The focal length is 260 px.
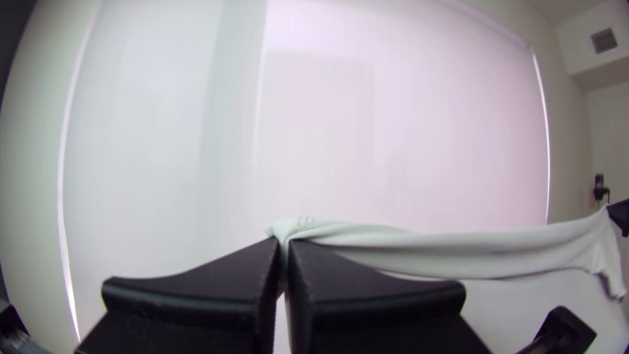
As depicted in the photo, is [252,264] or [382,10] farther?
[382,10]

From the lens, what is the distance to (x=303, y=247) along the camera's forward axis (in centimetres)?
8.5

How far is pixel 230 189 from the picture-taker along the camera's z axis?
595 millimetres

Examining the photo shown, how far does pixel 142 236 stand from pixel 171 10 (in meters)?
0.668

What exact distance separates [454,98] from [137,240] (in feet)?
3.293

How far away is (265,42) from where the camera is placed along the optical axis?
2.002 feet

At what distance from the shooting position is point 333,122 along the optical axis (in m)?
0.638

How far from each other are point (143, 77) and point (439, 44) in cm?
90.5

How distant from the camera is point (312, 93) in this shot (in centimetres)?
63.0

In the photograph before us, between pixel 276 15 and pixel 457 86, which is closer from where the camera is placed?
pixel 276 15

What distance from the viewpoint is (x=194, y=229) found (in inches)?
22.69

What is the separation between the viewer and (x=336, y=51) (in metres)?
0.639

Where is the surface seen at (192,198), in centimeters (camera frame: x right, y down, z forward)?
(-29.4, 5.3, 57.8)

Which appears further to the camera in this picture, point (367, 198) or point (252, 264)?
point (367, 198)

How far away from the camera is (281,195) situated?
0.614 metres

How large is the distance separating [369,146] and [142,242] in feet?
2.127

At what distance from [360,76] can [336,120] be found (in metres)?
0.146

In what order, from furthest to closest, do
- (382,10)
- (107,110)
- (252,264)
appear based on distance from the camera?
(382,10), (107,110), (252,264)

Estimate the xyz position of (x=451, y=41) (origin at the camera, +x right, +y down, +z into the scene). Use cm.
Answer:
(48.0, -45.2, 70.0)

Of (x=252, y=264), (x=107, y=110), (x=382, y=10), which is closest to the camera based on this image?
(x=252, y=264)

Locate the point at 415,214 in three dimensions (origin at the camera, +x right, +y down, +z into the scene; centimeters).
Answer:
(28.1, 10.3, 66.9)

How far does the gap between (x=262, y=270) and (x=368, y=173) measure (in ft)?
1.998

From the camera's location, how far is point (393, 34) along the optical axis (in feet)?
2.187
